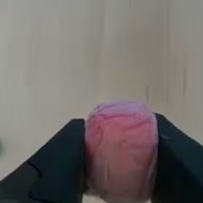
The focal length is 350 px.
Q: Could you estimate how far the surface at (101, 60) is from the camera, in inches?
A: Its depth is about 9.2in.
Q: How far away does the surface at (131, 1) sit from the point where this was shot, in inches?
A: Around 9.5in.
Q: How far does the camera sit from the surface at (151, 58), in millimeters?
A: I'd say 229mm.
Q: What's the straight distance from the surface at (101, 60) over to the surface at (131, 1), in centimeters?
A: 4.8cm
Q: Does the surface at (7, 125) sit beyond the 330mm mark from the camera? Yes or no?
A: no
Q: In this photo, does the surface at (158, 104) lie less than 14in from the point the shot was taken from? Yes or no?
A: yes
